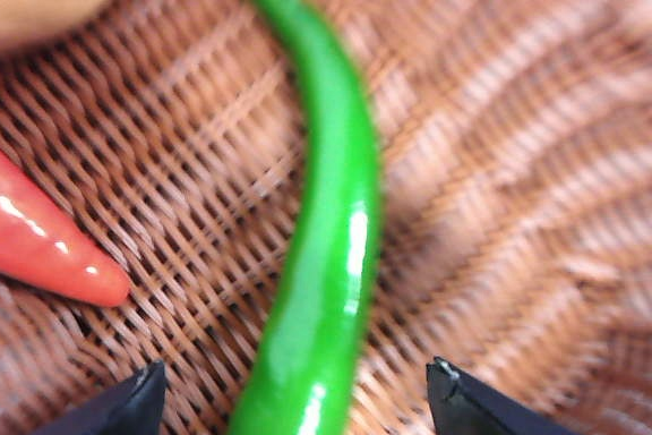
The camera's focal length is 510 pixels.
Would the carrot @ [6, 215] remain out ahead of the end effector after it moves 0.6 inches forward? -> Yes.
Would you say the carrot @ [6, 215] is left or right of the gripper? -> left
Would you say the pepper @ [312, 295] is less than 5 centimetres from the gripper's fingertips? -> Yes.
